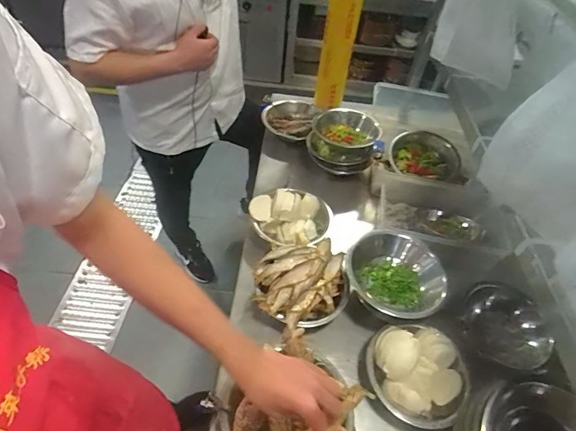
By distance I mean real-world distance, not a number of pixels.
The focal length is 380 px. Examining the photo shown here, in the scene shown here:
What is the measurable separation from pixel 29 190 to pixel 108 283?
0.815m

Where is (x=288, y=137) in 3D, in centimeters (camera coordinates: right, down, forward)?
(0.3, -24.7, 121.2)

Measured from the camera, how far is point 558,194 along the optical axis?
0.557 meters

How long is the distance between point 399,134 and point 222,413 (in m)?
0.898

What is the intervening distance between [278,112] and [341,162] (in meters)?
0.358

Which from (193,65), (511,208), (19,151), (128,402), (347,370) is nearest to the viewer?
(19,151)

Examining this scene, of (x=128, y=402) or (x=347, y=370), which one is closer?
(x=128, y=402)

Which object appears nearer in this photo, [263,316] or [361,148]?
[263,316]

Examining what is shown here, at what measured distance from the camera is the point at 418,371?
69.1 centimetres

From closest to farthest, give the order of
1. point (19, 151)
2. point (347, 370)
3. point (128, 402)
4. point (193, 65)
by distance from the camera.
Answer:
point (19, 151) → point (128, 402) → point (347, 370) → point (193, 65)

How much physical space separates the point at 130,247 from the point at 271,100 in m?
1.004

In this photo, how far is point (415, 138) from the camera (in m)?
1.174

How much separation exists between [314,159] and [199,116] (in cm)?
39.8

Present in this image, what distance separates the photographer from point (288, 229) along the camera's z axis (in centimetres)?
92.6

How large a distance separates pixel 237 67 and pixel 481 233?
90.3 centimetres

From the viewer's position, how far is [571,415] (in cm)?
58.5

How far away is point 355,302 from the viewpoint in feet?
2.744

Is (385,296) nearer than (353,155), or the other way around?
(385,296)

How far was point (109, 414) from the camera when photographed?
469mm

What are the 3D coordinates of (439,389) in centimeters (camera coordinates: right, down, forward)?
(28.0, 32.2, 71.0)

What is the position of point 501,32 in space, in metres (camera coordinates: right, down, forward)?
(0.499, -0.428, 0.894)

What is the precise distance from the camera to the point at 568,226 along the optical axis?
55.6 centimetres

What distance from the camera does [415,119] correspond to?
1.425m
